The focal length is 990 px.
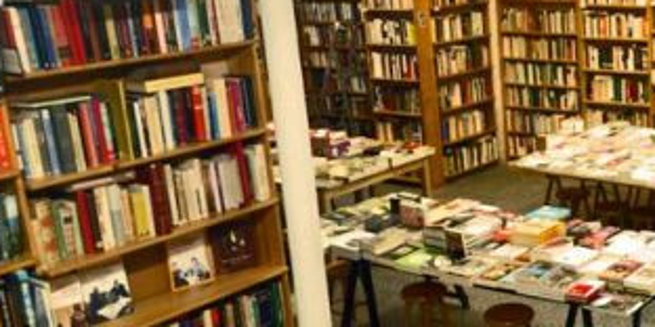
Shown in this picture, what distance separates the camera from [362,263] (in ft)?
20.7

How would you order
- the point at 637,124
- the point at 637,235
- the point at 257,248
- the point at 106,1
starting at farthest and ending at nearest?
the point at 637,124
the point at 637,235
the point at 257,248
the point at 106,1

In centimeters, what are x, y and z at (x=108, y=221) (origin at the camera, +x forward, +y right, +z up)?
(421, -88, -24)

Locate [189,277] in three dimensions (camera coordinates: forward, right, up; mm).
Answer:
(4607, -612, -522)

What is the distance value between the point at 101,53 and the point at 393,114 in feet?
21.5

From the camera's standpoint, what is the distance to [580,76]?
1036 cm

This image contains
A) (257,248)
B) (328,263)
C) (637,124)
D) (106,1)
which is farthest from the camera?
(637,124)

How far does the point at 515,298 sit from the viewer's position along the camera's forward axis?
6999mm

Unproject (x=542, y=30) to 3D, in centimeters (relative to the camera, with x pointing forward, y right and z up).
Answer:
(1055, 231, 144)

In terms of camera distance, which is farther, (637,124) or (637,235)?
(637,124)

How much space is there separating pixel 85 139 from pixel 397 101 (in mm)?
6578

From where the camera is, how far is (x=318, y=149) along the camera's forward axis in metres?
8.20

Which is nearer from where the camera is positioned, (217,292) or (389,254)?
(217,292)

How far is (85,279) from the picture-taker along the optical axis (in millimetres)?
4220

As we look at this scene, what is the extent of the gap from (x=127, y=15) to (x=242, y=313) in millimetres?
1415

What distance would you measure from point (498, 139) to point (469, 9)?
151 cm

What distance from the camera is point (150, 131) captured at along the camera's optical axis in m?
4.26

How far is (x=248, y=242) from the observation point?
4.74 m

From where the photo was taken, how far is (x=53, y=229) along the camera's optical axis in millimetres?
4059

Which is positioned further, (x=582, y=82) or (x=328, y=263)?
(x=582, y=82)

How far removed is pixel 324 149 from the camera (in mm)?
8206

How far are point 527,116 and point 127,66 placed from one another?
23.6 ft

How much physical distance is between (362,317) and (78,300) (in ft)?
10.8
